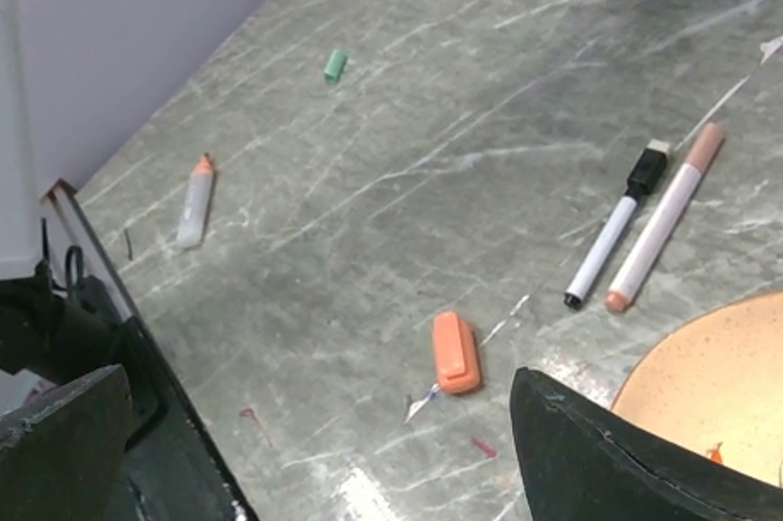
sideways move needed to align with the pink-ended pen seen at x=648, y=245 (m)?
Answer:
0.170 m to the right
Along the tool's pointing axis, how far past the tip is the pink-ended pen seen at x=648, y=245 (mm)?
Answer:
~174 mm
